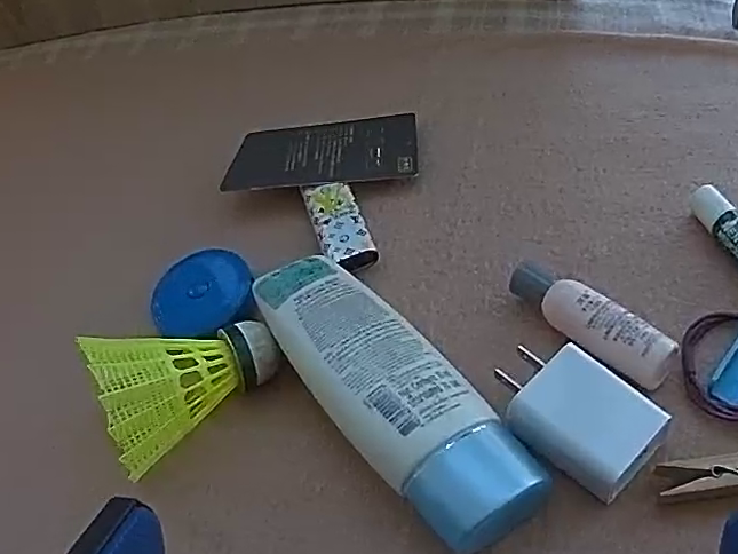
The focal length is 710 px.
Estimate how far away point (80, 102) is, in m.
0.448
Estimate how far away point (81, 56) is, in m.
0.494
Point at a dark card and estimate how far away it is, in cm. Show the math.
Pixel: (326, 153)
Edges: (232, 161), (418, 145)
Size in pixels = √((418 - 232)² + (161 - 145)²) = 187 px
Actual size ≈ 9.7 cm
Depth = focal length × actual size / size in pixels = 710 × 9.7 / 187 = 36.8 cm
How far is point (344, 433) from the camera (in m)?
0.242
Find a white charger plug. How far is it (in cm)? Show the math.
Pixel: (590, 424)
Edges: (527, 378), (647, 466)
Size in pixels = √((647 - 527)² + (466 - 378)²) = 149 px
Actual size ≈ 5.1 cm
Depth = focal length × actual size / size in pixels = 710 × 5.1 / 149 = 24.3 cm
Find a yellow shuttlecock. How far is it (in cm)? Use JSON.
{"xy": [165, 386], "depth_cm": 24.4}
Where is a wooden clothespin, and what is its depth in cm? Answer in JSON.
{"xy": [737, 467], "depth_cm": 22.3}
